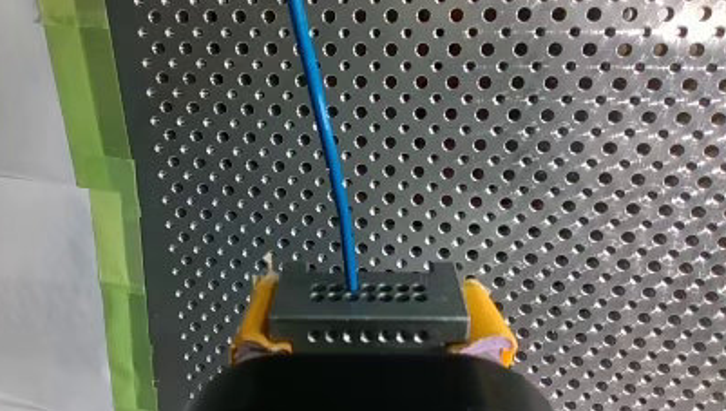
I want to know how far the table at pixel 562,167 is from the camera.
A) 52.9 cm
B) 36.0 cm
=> B)
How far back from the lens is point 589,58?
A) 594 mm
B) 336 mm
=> B)
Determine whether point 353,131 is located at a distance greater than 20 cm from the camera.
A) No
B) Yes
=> B)
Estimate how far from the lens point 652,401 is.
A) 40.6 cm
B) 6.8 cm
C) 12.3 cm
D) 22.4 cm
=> A)
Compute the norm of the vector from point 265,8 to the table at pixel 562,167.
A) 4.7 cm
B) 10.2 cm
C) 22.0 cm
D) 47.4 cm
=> C)
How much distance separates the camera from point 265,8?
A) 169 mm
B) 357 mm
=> B)
